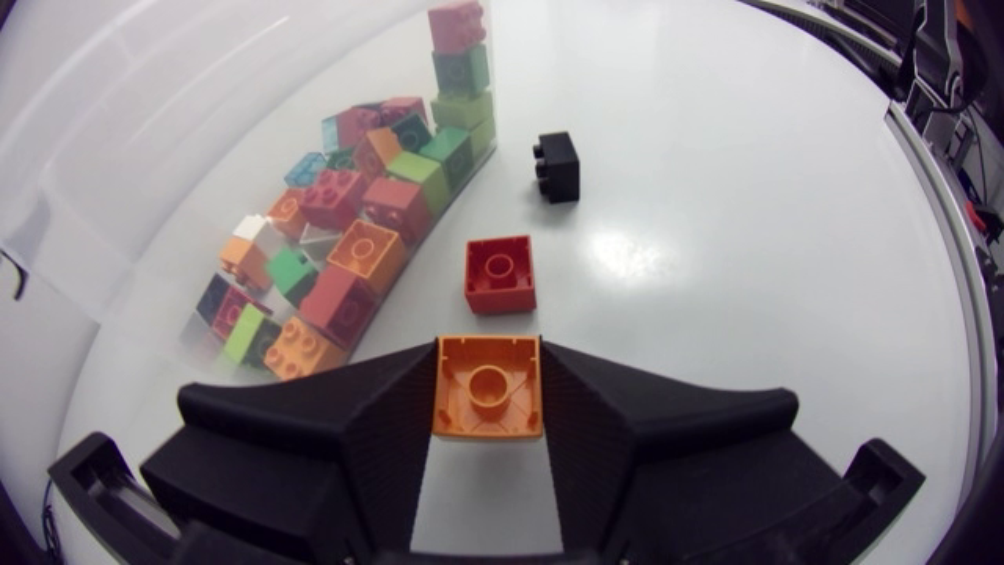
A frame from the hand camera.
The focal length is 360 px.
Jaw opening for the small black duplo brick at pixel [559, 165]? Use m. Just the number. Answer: 0.025
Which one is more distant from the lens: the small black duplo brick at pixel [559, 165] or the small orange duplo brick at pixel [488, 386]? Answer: small black duplo brick
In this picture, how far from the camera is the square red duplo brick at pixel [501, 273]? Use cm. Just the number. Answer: 17.4
